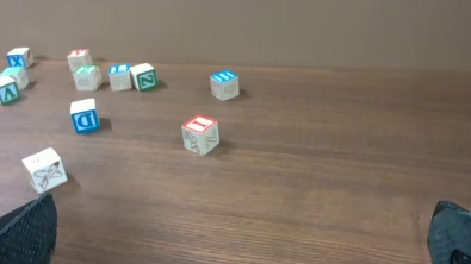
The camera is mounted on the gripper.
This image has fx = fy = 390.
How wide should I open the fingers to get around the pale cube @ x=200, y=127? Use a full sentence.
From the image, the width of the pale cube @ x=200, y=127 is estimated at 1.5 in.
